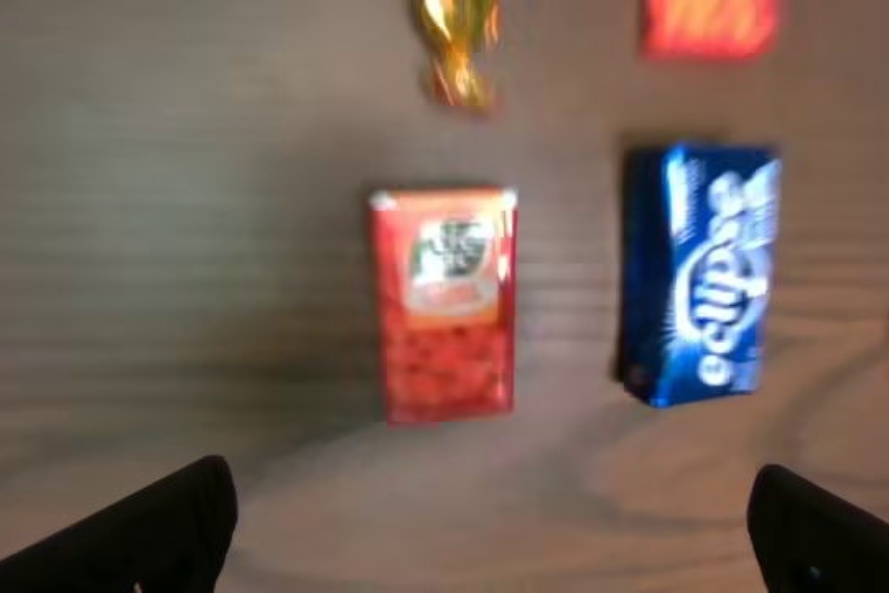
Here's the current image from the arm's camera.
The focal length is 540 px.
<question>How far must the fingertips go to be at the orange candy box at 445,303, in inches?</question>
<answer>roughly 2.6 inches</answer>
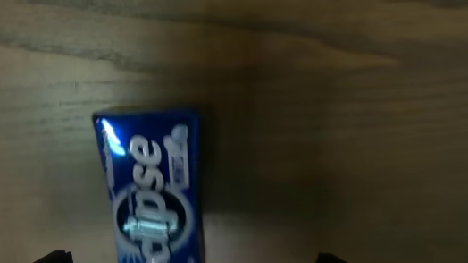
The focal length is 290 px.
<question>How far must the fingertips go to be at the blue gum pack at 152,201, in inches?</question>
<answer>roughly 1.0 inches</answer>
